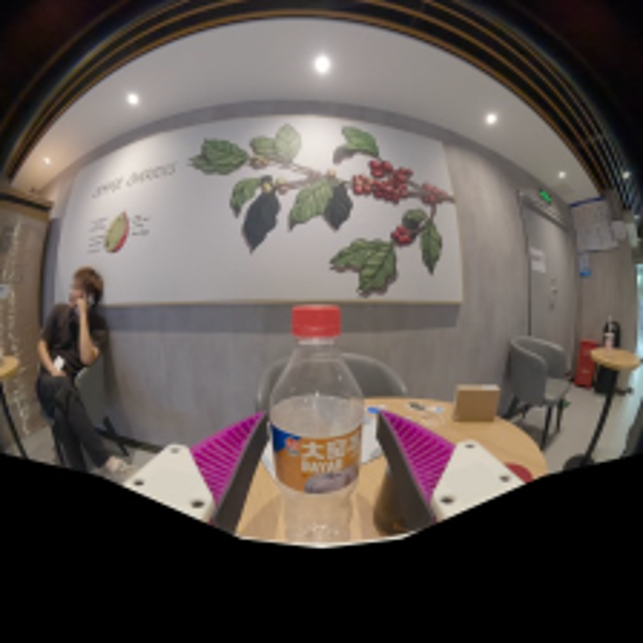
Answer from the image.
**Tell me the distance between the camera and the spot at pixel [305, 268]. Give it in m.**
1.28m

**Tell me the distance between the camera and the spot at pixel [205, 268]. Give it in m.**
1.20m

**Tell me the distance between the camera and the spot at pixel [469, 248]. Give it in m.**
1.46m

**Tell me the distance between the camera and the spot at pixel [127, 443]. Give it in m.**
1.23m

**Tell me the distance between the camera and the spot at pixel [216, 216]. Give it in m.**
1.19m

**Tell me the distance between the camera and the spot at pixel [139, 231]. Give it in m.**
1.11m

